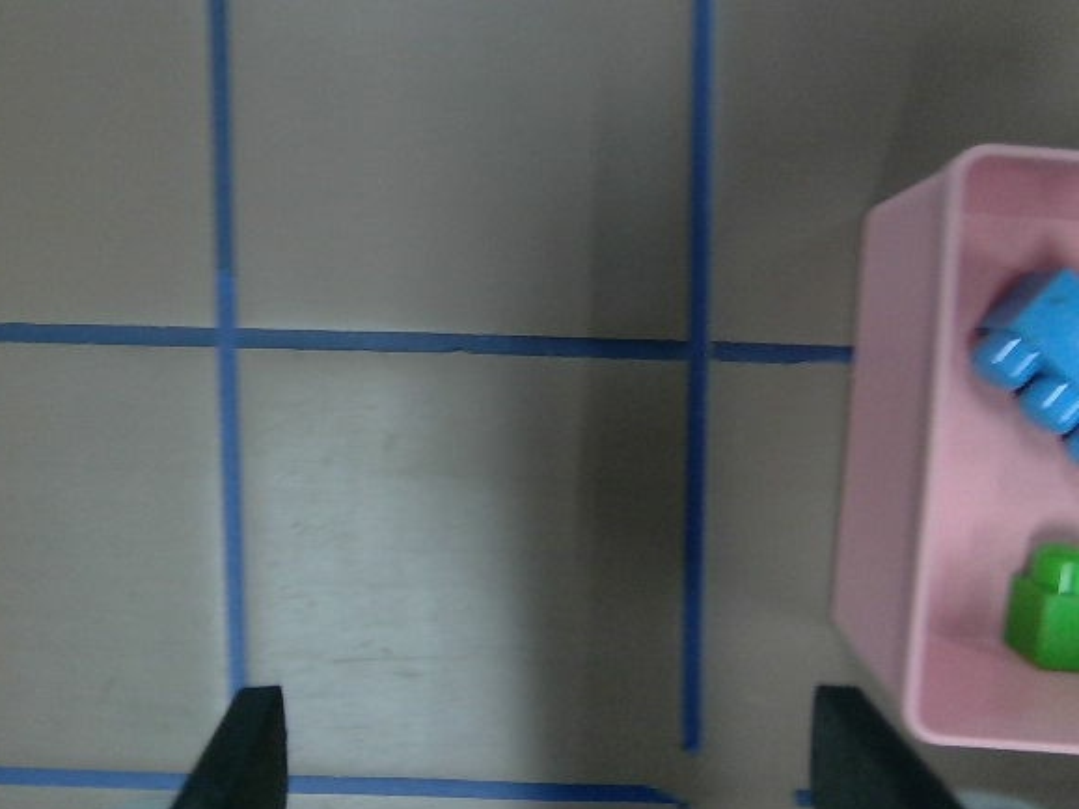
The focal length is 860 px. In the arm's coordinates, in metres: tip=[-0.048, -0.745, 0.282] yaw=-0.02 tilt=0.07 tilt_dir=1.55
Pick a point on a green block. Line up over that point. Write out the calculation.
Green block: pixel (1044, 599)
Where the gripper would land: (516, 476)
Gap right in the image ≈ 0.255 m
Gap up in the image ≈ -0.061 m
Image right, in the arm's axes = (cos(yaw), sin(yaw)) = (cos(-0.02), sin(-0.02)) = (1.000, -0.020)
Image up, in the arm's axes = (-sin(yaw), cos(yaw)) = (0.020, 1.000)
Move = gap right × image right + gap up × image up = 0.255 × (1.000, -0.020) + (-0.061) × (0.020, 1.000) = (0.254, -0.066) m
Target = tip + move = (-0.048, -0.745) + (0.254, -0.066) = (0.206, -0.811) m
Distance to move = √(0.254² + (-0.066)²) = 0.262 m
Lined up to begin with (within 0.02 m)? 0.262 ≥ 0.02, so no
